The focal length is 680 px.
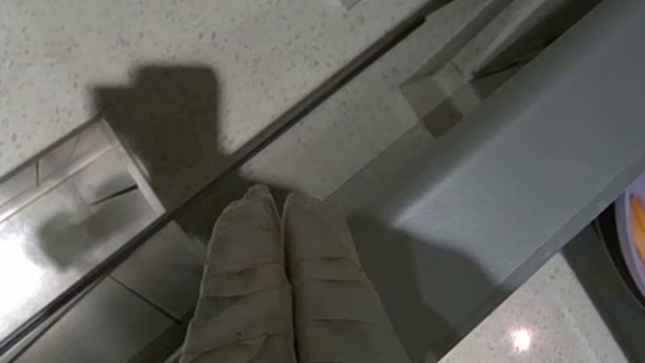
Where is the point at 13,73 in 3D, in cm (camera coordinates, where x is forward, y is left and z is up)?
(35.5, 16.8, 5.9)

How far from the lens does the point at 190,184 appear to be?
38.2cm

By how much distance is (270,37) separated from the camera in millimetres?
400

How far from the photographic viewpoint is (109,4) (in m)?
0.374

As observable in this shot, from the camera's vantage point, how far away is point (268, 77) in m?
0.399

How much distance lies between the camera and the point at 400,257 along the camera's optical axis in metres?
0.146

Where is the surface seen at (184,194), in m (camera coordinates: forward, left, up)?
(0.381, 0.079, -0.007)

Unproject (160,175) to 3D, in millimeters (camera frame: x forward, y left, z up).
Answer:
(378, 92, 4)

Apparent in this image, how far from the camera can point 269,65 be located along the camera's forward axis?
399 millimetres

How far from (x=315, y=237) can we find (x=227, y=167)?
0.284 m

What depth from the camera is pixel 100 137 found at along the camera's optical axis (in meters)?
0.384

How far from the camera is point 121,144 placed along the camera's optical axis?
375mm

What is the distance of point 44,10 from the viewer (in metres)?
0.362
